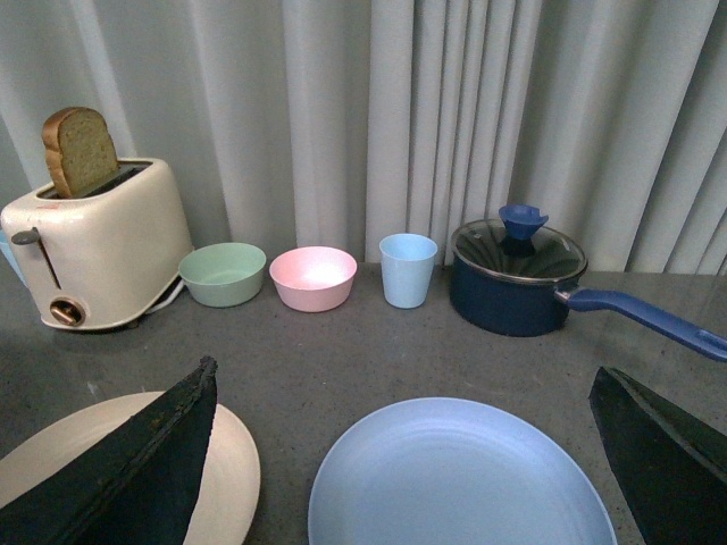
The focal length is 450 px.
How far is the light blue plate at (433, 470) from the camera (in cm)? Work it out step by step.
Real span: about 21.0 cm
Edges: (319, 471), (581, 471)
Span in the image = 581 - 319 = 262 px
Depth = focal length * real span / span in the image = 450 * 21.0 / 262 = 36.1 cm
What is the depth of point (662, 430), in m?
0.078
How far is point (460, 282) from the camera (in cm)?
57.3
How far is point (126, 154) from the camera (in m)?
0.636
